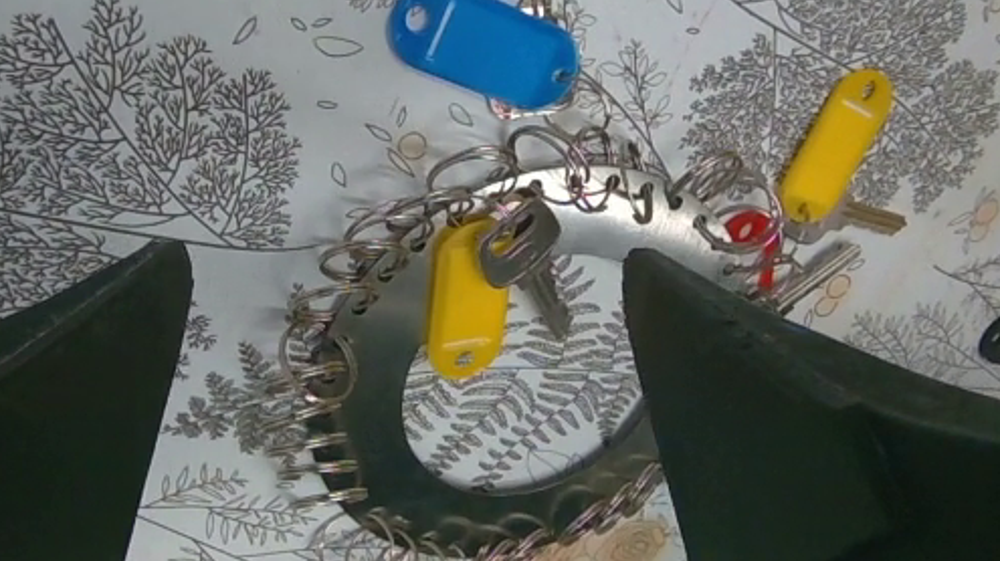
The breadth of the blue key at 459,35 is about 0.021 metres.
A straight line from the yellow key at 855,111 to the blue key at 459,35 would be 0.129 metres long.
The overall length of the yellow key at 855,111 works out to 0.049 metres.
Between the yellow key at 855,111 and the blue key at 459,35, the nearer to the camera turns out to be the blue key.
